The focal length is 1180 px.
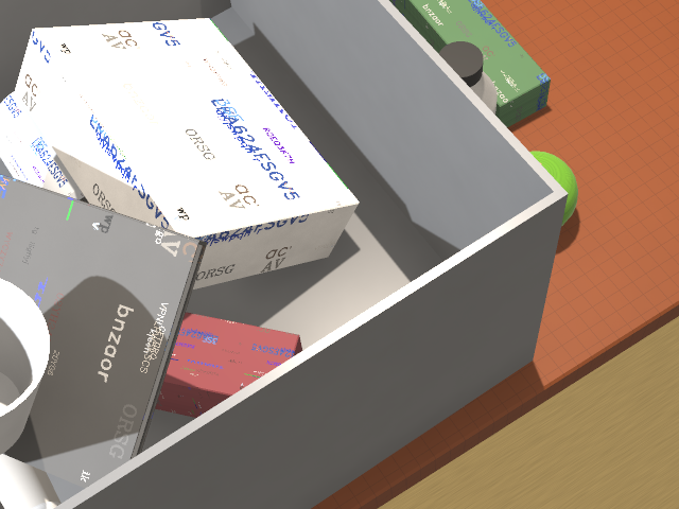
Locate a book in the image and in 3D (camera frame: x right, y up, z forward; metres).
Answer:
[75,280], at (-0.153, -0.015, 0.679)

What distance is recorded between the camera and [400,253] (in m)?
0.86

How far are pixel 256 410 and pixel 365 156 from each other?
0.33 m

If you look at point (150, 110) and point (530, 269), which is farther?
point (150, 110)

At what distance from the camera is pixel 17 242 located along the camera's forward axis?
0.69m

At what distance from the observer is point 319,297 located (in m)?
0.85

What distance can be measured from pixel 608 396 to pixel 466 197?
1091 mm

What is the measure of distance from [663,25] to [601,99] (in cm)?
9.0

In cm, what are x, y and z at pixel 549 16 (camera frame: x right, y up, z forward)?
(17.1, 19.4, 96.0)

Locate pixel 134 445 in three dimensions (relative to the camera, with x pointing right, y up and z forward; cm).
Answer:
(-11.6, -10.8, 66.1)

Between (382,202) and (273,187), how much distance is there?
113 millimetres

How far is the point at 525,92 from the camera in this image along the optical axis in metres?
0.88

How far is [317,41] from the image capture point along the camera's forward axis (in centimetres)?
83.3

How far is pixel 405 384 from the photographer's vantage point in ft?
2.30

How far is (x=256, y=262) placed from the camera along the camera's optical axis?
80.2 centimetres

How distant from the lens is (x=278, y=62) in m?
0.95

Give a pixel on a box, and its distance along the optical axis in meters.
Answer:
(184,142), 0.793 meters

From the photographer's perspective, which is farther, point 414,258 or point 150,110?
point 414,258
